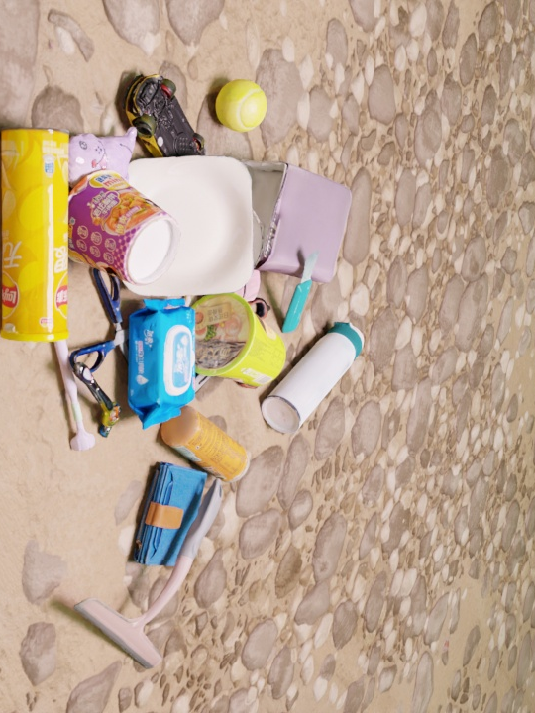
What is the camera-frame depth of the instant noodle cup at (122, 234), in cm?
98.8
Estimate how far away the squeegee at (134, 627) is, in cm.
116.2
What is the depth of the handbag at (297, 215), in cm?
125.1
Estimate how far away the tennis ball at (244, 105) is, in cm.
116.7
